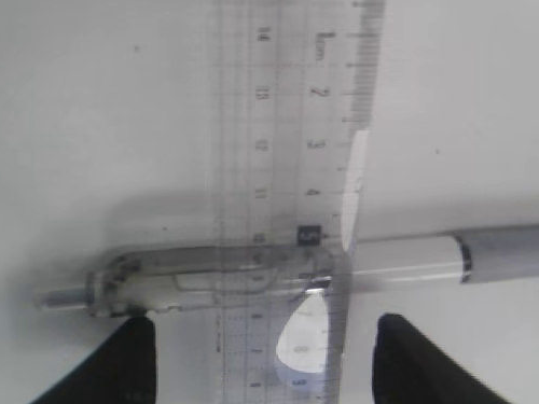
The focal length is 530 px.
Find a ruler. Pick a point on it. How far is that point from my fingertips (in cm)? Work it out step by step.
Where the fingertips would meet: pixel (266, 354), depth: about 12.0 cm
Ruler: pixel (296, 35), depth: about 10.4 cm
Ahead = object depth - fingertip depth = 10.4 - 12.0 = -1.6 cm
Right of the fingertips: about 0.6 cm
Down from the fingertips: about -6.7 cm
Distance = sqrt(ahead^2 + right^2 + down^2) = sqrt((-1.6)^2 + 0.6^2 + (-6.7)^2) = 6.9 cm
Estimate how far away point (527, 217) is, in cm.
12.4
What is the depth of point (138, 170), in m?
0.111
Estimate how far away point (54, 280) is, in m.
0.118
